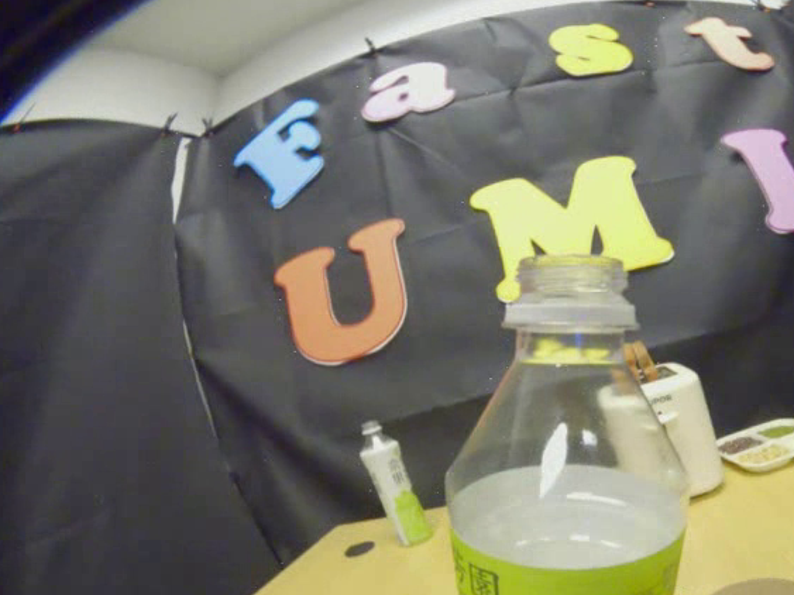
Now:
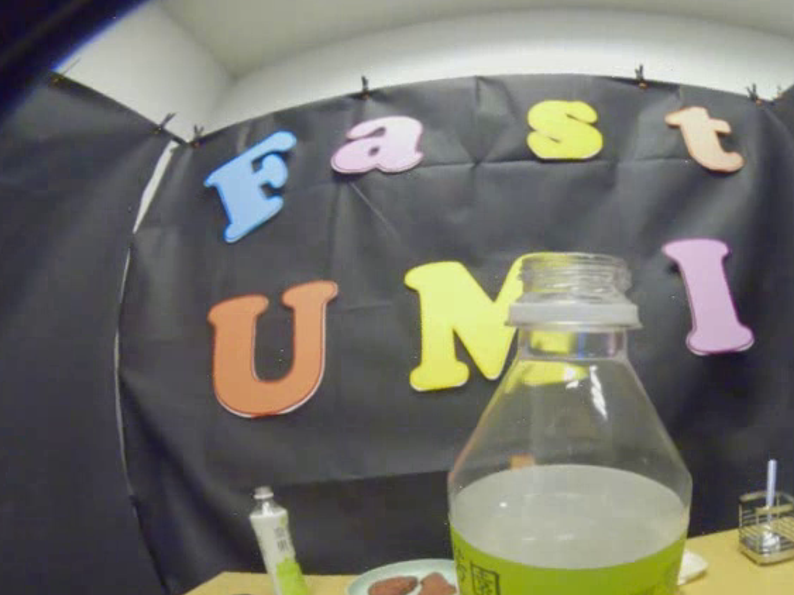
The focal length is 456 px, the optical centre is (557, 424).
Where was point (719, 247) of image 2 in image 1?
[775, 135]
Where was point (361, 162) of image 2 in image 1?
[393, 109]
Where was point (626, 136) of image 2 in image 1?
[653, 47]
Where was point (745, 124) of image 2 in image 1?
[763, 29]
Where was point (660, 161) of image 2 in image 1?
[694, 65]
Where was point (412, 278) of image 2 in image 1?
[477, 200]
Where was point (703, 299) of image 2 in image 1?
[772, 182]
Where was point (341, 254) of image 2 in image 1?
[399, 192]
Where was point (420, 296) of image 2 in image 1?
[490, 215]
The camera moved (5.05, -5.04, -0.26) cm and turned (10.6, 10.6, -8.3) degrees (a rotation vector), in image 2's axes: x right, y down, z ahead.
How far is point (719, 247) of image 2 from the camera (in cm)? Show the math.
Same point in image 1: (775, 135)
Lens distortion: too large to triangulate
Depth ≈ 89.8 cm
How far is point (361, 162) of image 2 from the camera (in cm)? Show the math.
Same point in image 1: (393, 109)
Lens distortion: too large to triangulate
Depth ≈ 81.5 cm
